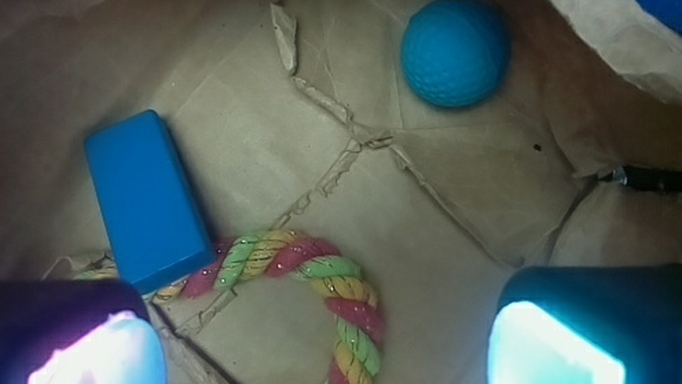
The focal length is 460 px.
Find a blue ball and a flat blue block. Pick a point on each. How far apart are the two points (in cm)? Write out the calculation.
Blue ball: at (457, 54), depth ≈ 15.7 cm
Flat blue block: at (145, 200), depth ≈ 15.4 cm
Offset across the image ≈ 11.9 cm
Depth offset = 15.7 − 15.4 = 0.3 cm
Total distance = √(offset across the image² + depth offset²) = √(11.9² + 0.3²) = 11.9 cm
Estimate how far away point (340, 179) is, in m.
0.180
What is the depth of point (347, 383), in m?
0.158
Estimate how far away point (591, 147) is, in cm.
16.8
